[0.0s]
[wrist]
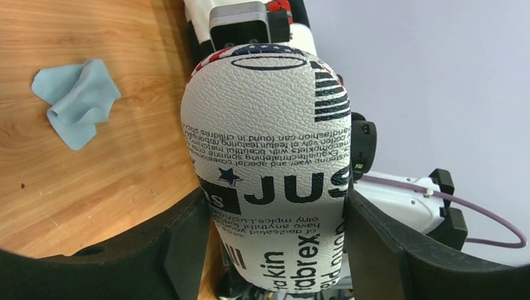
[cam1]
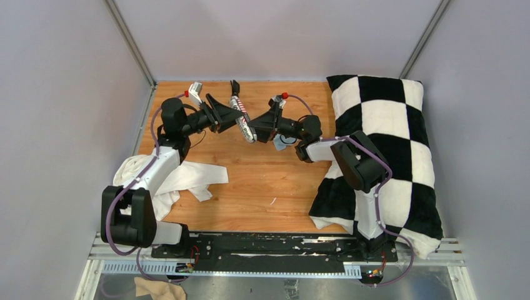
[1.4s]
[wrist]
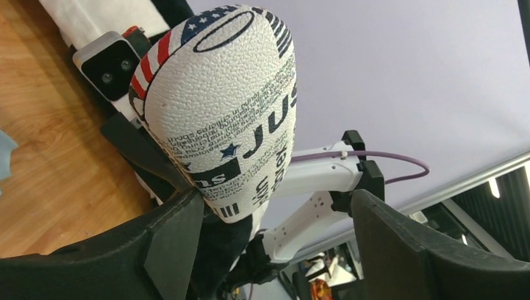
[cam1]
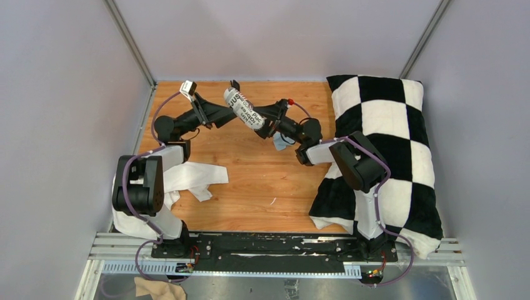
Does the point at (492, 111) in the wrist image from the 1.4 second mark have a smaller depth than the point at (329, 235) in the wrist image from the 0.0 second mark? No.
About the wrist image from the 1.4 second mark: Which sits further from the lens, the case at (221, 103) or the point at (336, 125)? The point at (336, 125).
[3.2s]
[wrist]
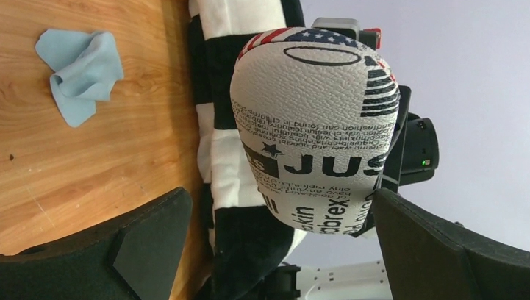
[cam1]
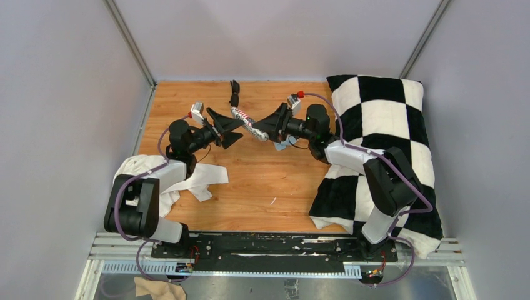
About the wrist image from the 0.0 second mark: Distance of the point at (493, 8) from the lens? Roughly 654mm.
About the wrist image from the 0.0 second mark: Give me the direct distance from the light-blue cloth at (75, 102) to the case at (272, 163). Roughly 316mm.
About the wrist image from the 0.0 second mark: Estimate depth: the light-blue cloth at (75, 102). Roughly 344mm.
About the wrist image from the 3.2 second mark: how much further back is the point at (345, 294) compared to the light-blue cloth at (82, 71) Roughly 240mm.
